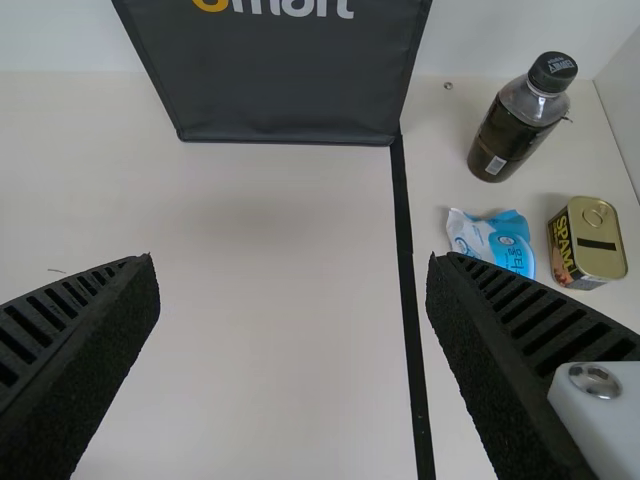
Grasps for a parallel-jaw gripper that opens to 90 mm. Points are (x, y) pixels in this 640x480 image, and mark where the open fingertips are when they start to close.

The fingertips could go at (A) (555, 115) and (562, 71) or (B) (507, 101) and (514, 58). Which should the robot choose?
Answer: A

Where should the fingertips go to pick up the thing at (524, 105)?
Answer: [[515, 66], [576, 97]]

